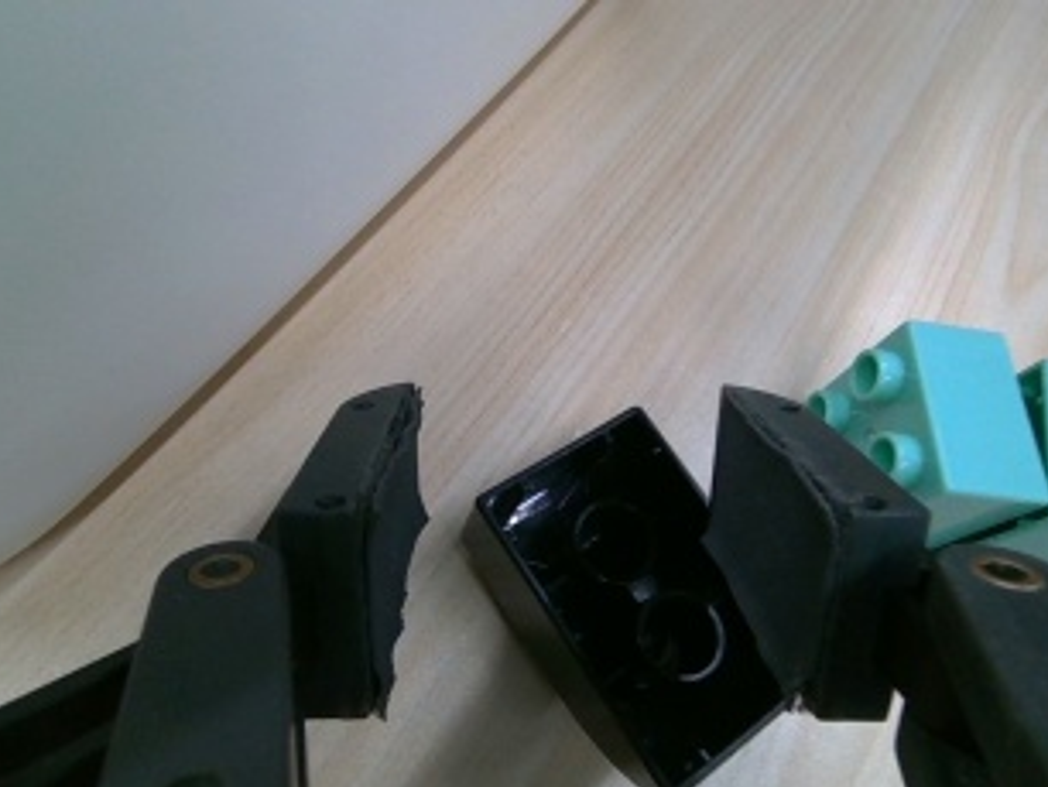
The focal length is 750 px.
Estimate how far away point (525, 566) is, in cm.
9.9
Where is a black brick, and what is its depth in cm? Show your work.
Position in the image: (621, 600)
Endpoints: (545, 461), (723, 757)
Size in pixels = sqrt((723 - 545)^2 + (757 - 461)^2) = 345 px
True size: about 4.3 cm
Depth = focal length * true size / size in pixels = 750 * 4.3 / 345 = 9.3 cm
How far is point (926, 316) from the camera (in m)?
0.17
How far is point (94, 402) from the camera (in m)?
0.10
